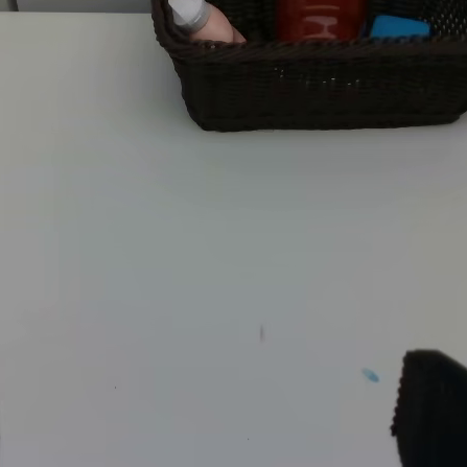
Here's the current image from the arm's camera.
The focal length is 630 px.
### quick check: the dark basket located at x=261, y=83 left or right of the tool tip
Right.

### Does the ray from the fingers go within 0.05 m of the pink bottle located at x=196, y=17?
Yes.

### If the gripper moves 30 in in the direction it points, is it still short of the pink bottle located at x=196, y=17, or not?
No.

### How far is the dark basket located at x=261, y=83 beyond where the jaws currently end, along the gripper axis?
Approximately 0.389 m.

